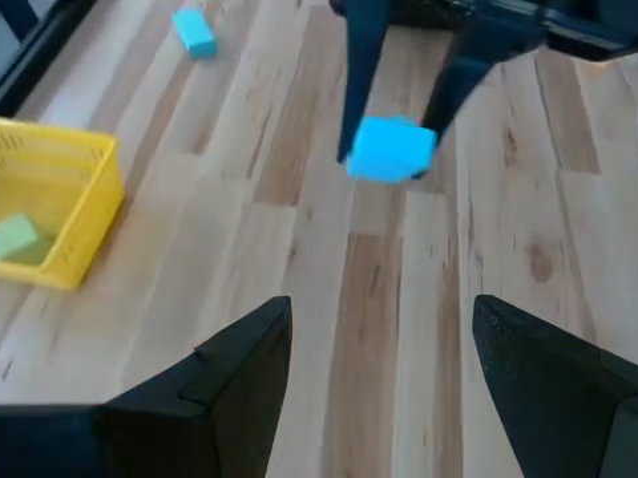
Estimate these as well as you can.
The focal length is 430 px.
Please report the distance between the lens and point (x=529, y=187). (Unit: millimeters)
369 millimeters.
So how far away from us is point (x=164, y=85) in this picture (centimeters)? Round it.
44 centimeters.
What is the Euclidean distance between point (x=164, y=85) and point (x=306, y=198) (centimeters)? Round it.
20 centimeters.
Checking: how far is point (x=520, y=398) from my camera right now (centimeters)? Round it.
8 centimeters.
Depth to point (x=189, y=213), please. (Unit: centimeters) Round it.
36 centimeters.
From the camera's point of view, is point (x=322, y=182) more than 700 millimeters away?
No.
